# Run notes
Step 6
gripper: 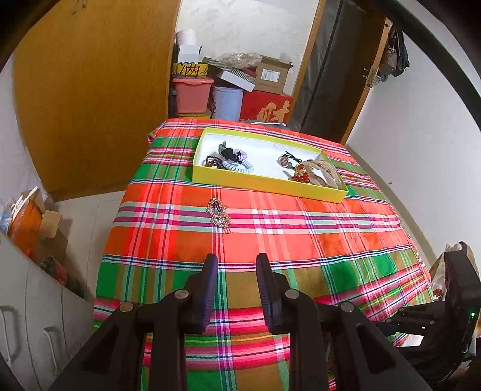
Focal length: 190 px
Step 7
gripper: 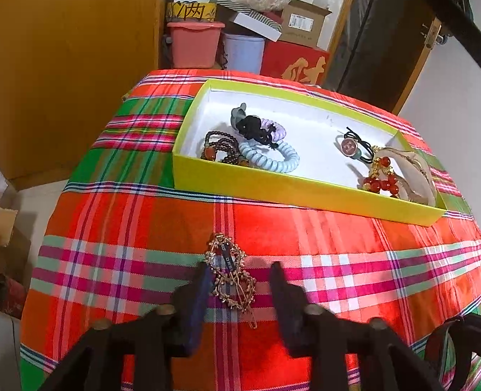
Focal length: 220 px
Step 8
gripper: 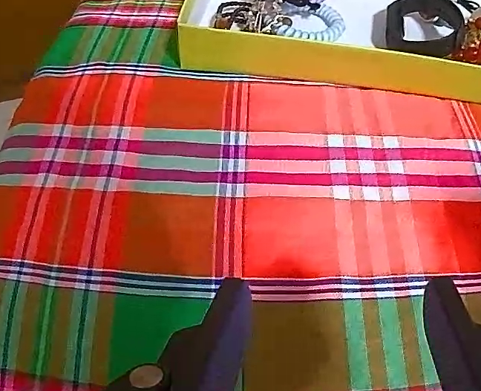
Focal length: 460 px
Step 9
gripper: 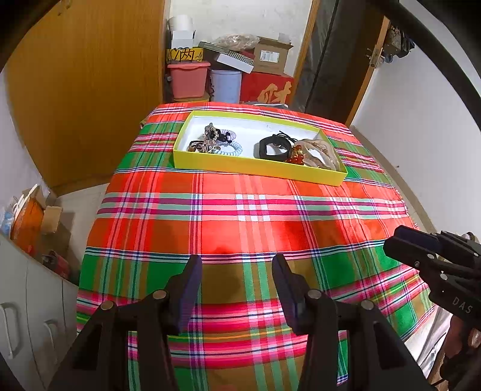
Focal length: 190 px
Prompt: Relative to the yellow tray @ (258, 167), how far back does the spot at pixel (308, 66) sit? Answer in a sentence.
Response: From the viewpoint, the spot at pixel (308, 66) is farther than the yellow tray @ (258, 167) by approximately 40.0 inches.

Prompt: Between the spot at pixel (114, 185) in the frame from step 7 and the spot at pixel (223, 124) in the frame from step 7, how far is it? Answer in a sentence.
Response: The spot at pixel (114, 185) in the frame from step 7 lies at a distance from the spot at pixel (223, 124) in the frame from step 7 of about 4.9 inches.

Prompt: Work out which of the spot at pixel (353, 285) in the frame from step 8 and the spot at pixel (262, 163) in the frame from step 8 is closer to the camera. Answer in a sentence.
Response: Out of the spot at pixel (353, 285) in the frame from step 8 and the spot at pixel (262, 163) in the frame from step 8, closest to the camera is the spot at pixel (353, 285) in the frame from step 8.

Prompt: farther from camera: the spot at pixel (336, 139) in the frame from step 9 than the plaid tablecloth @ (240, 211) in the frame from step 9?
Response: yes

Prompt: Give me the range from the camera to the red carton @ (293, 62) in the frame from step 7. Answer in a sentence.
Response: From the lens, the red carton @ (293, 62) in the frame from step 7 is about 38.3 inches away.

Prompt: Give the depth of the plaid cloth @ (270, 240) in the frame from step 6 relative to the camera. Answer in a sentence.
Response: The range from the camera to the plaid cloth @ (270, 240) in the frame from step 6 is 9.3 inches.

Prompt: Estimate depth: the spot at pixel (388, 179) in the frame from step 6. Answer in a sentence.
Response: As far as I can tell, the spot at pixel (388, 179) in the frame from step 6 is 55.5 inches from the camera.

